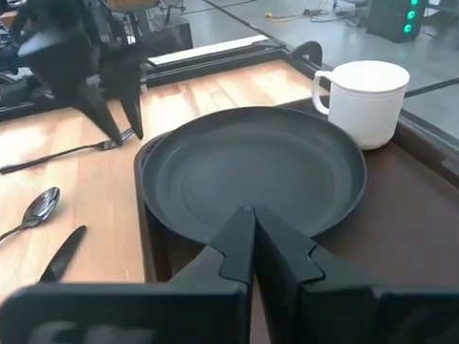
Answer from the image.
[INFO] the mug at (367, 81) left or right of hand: right
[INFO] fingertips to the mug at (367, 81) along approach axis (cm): 27.8
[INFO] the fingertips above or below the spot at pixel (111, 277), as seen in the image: above
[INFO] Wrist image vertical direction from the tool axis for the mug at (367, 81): up
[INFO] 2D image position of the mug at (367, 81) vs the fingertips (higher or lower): higher
